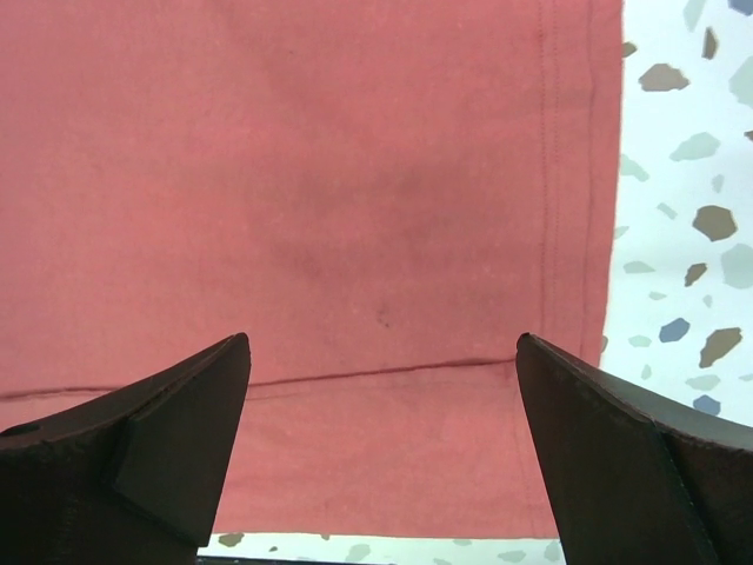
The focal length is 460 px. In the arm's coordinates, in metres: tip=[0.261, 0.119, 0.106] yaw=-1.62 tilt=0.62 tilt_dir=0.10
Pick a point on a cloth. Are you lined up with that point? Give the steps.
Cloth: at (365, 185)
Going straight down, the gripper lands at: (403, 274)
Offset right in the picture ≈ -0.019 m
Offset up in the picture ≈ 0.046 m
Picture right, in the arm's axes = (cos(yaw), sin(yaw)) = (cos(-1.62), sin(-1.62)) = (-0.049, -0.999)
Picture up, in the arm's axes = (-sin(yaw), cos(yaw)) = (0.999, -0.049)
Move = offset right × picture right + offset up × picture up = -0.019 × (-0.049, -0.999) + 0.046 × (0.999, -0.049) = (0.047, 0.017) m
Target = tip + move = (0.261, 0.119) + (0.047, 0.017) = (0.308, 0.136) m
Distance to move = √(0.047² + 0.017²) = 0.050 m
Lined up (within 0.02 m)? 0.050 ≥ 0.02, so no
